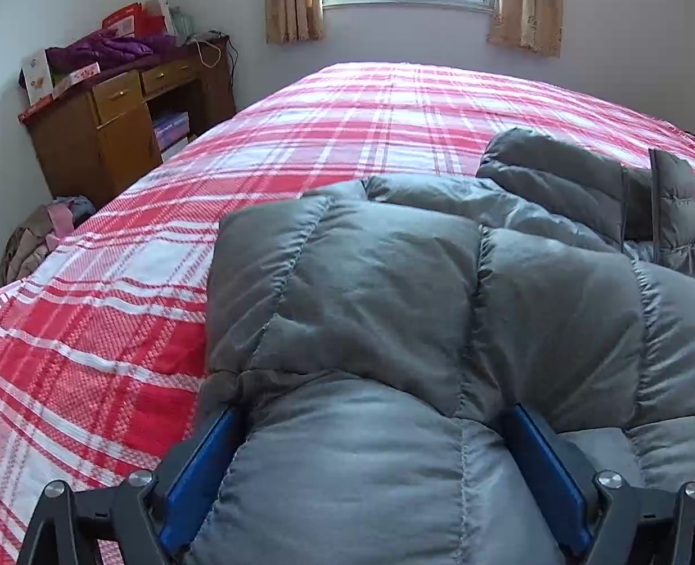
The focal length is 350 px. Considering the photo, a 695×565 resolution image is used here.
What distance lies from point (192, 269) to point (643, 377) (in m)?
0.236

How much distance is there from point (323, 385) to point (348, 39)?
202.3cm

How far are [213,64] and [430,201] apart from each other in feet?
6.610

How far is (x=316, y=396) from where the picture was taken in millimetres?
92

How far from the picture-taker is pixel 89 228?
27.5cm

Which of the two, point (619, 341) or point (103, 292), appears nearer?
point (619, 341)

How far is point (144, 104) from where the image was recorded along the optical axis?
1171 millimetres

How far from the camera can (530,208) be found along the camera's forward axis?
164 mm

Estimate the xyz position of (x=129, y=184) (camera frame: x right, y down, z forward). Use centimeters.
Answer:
(-92.2, -42.3, 121.2)

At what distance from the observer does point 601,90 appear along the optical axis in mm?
1320

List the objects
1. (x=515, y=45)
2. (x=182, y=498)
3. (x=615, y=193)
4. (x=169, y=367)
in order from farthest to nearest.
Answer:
(x=515, y=45) → (x=615, y=193) → (x=169, y=367) → (x=182, y=498)

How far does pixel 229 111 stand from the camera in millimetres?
1864

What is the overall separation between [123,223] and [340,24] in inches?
73.37

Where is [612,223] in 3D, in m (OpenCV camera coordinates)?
(0.165, -0.041, 0.170)

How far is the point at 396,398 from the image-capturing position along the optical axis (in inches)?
3.58

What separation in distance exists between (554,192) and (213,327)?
0.199 meters

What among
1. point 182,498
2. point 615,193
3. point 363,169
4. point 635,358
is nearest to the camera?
point 182,498

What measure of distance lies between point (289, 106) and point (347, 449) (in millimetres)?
545

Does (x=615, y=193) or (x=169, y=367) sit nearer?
(x=169, y=367)

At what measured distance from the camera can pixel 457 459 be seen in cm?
7.9

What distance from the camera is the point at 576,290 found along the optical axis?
0.103 metres

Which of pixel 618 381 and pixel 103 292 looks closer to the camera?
pixel 618 381

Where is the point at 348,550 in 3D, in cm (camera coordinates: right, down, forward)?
(-0.1, 5.6, 5.7)
